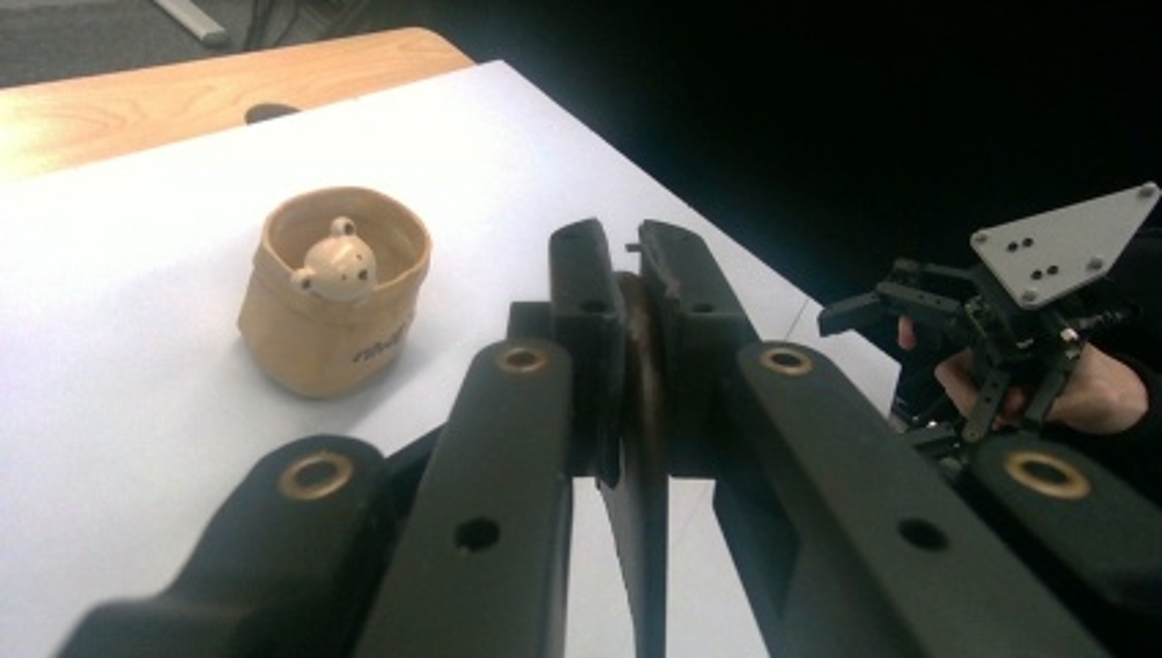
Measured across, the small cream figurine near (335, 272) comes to 3 cm.
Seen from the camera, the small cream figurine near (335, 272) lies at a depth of 24 cm.
